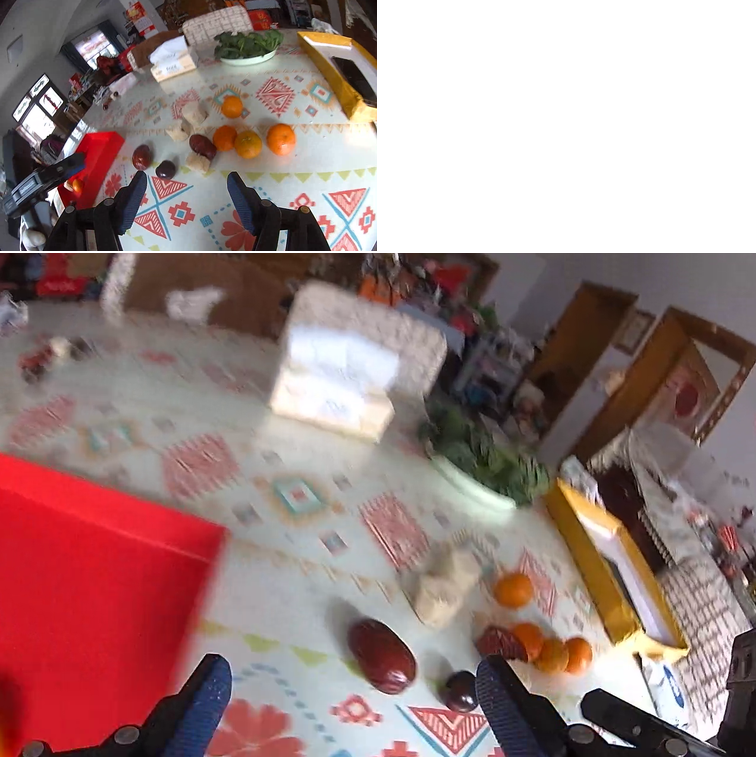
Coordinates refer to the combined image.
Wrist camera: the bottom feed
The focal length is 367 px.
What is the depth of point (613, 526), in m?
0.613
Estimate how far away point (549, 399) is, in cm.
300.1
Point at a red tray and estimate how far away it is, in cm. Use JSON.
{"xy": [58, 587], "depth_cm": 16.4}
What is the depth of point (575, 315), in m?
2.644
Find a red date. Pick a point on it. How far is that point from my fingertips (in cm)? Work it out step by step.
Where the fingertips would meet: at (353, 654), depth ≈ 13.1 cm
Red date: at (382, 656), depth ≈ 20.3 cm
Ahead = object depth − fingertip depth = 20.3 − 13.1 = 7.2 cm
Right of the fingertips ≈ 1.5 cm
Down from the fingertips ≈ 2.1 cm
Straight-line distance = √(ahead² + right² + down²) = √(7.2² + 1.5² + 2.1²) = 7.6 cm
